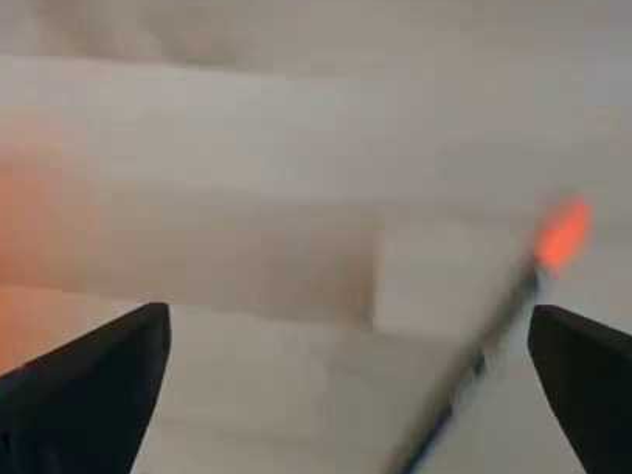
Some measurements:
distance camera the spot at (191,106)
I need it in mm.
About 200 mm.
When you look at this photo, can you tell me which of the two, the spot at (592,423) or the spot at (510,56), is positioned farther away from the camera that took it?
The spot at (510,56).
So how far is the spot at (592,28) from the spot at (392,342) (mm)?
About 139 mm.
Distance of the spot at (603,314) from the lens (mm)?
About 191 mm.
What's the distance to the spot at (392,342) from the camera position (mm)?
About 199 mm.
